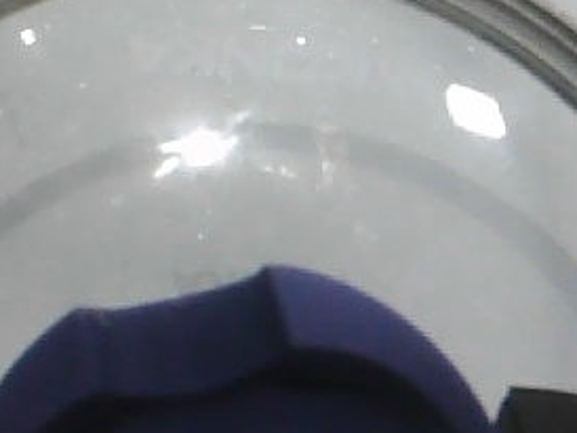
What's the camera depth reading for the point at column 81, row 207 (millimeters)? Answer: 203 mm from the camera.
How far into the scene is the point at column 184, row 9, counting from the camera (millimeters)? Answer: Estimated at 205 mm.
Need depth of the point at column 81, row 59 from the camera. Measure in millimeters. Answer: About 204 mm.
